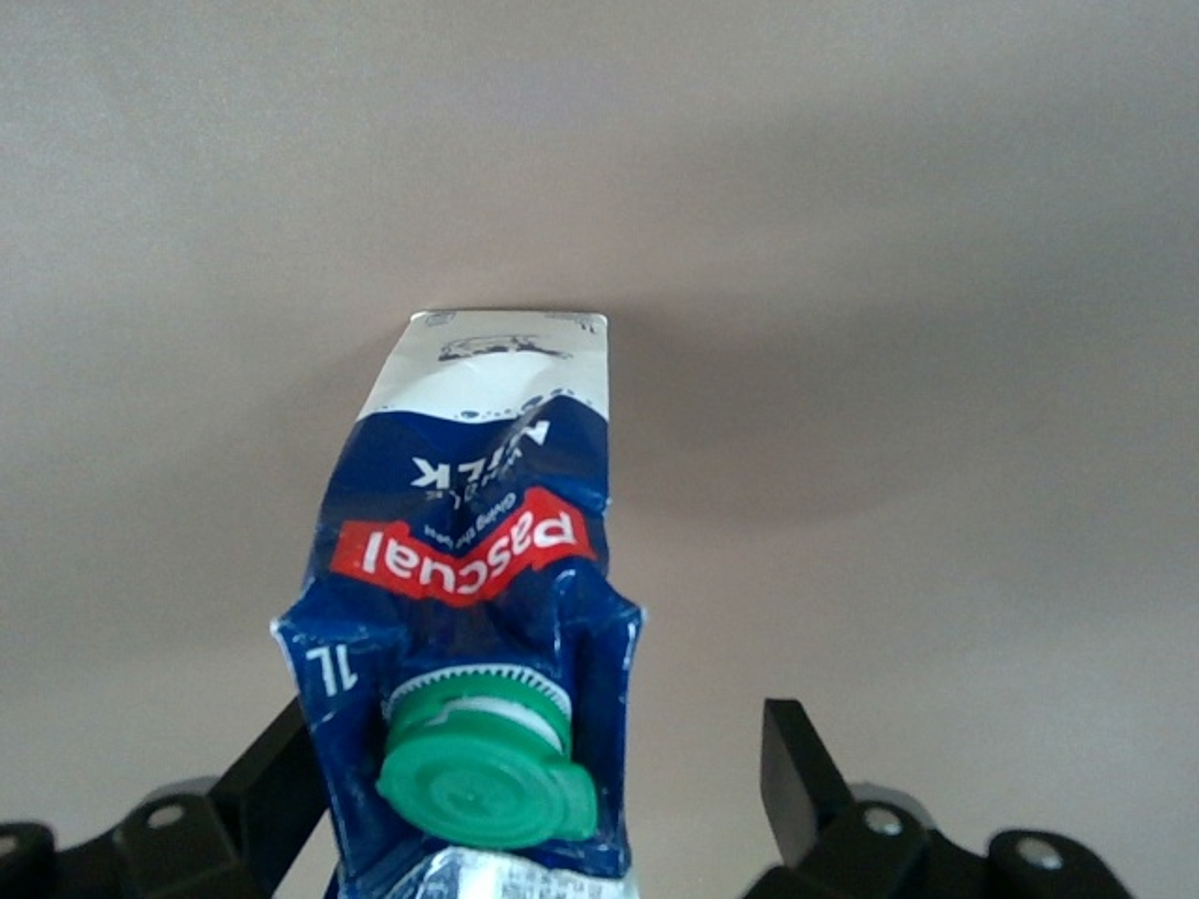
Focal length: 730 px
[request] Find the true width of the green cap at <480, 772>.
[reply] I'd put it at 0.029 meters.
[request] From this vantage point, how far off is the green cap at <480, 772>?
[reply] About 0.110 meters from the camera.
